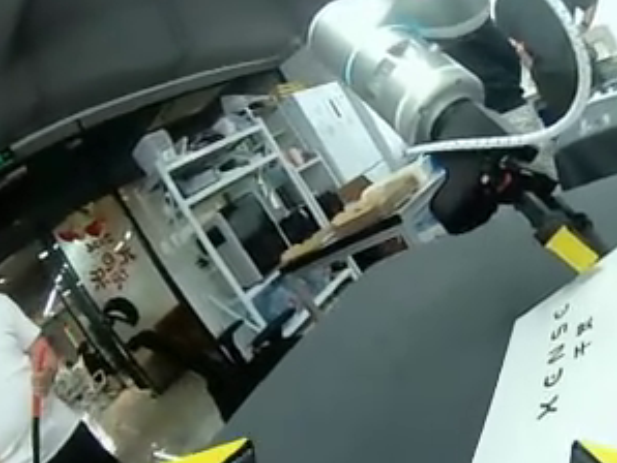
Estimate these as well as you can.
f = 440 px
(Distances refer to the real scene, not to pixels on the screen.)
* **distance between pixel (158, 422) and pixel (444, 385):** 391.6 cm
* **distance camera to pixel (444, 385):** 41.8 cm
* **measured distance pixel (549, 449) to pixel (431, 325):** 39.0 cm
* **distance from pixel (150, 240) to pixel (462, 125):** 331.4 cm
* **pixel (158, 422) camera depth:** 363.9 cm
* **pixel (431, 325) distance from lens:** 56.5 cm
